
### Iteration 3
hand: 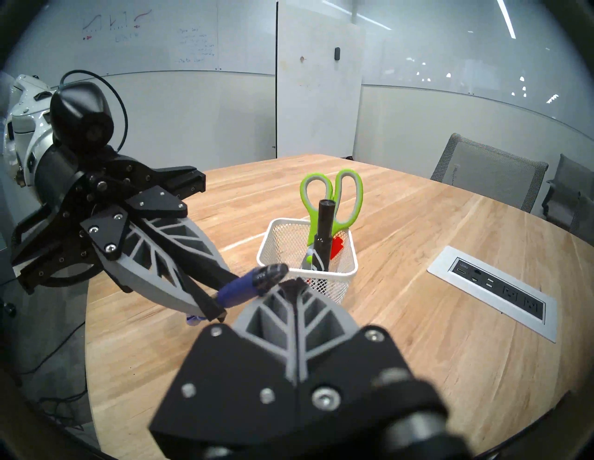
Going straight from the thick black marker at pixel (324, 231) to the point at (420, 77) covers 276.9 centimetres.

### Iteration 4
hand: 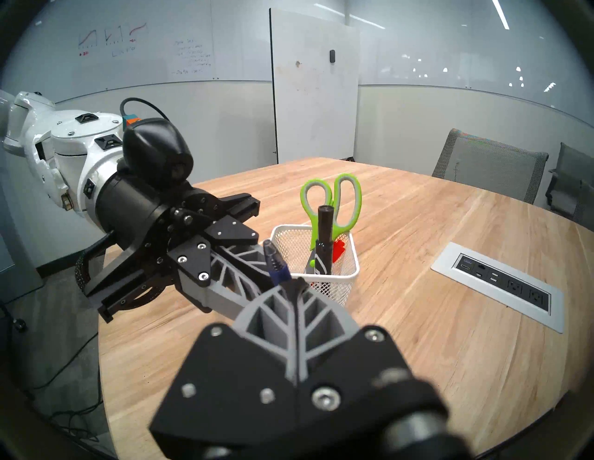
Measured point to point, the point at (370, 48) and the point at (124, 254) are 317.3 centimetres apart.
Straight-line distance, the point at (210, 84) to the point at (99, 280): 212.5 centimetres.
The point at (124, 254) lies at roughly 12.3 centimetres from the camera.
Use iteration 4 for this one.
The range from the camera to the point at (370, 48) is 233.6 centimetres.
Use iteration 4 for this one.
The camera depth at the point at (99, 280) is 11.1 centimetres.

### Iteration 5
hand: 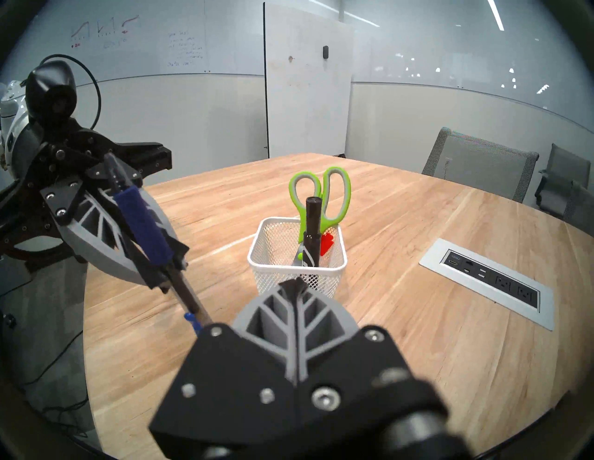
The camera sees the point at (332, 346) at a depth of 7.0 centimetres.

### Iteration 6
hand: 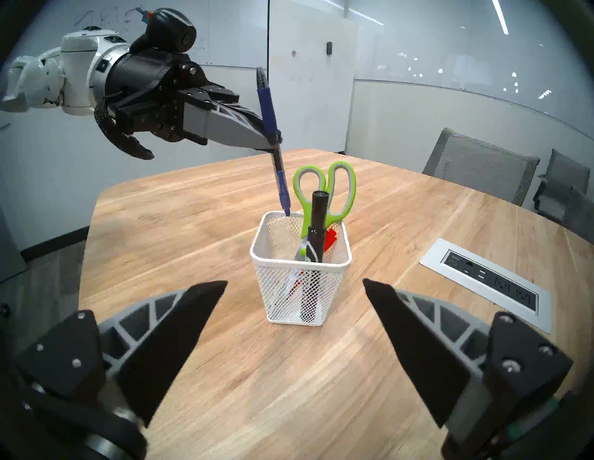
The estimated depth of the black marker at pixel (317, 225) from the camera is 20.7 centimetres.

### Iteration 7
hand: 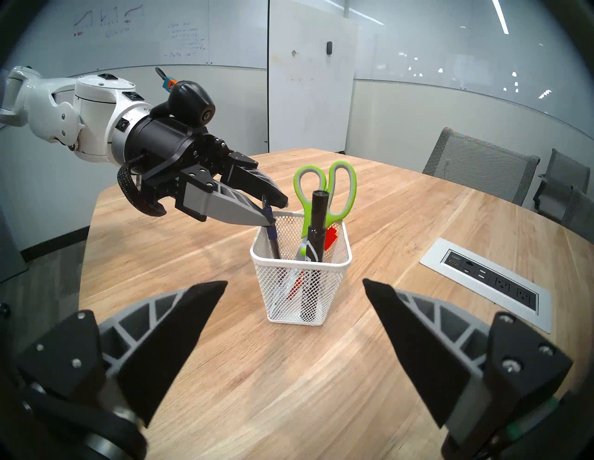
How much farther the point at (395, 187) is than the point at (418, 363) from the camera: 63.0 centimetres.
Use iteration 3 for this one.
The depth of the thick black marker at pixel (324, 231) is 20.5 centimetres.
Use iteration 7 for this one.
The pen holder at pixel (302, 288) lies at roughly 22.2 centimetres from the camera.
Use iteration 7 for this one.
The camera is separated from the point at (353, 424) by 17.4 centimetres.
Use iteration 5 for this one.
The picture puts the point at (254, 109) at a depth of 212.8 centimetres.
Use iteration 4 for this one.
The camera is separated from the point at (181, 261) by 13.5 centimetres.
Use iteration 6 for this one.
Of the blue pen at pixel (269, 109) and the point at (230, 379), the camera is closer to the blue pen at pixel (269, 109).
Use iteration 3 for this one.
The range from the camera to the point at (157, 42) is 135.0 centimetres.
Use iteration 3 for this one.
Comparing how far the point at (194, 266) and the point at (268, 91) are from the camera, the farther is the point at (268, 91).
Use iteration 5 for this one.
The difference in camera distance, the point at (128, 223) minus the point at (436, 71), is -184.4 centimetres.
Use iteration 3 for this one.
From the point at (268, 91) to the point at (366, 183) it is 182.6 centimetres.
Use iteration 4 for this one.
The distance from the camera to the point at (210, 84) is 176.7 centimetres.
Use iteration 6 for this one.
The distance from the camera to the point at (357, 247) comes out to 41.1 centimetres.
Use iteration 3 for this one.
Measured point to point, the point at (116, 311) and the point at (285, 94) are 216.3 centimetres apart.
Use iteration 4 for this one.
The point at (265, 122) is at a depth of 222.0 centimetres.
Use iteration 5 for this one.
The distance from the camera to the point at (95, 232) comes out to 11.3 centimetres.
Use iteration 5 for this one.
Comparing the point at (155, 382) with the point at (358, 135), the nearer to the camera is the point at (155, 382).
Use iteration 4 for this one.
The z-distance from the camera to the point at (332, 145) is 262.8 centimetres.
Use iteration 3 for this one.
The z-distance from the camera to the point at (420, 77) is 210.5 centimetres.
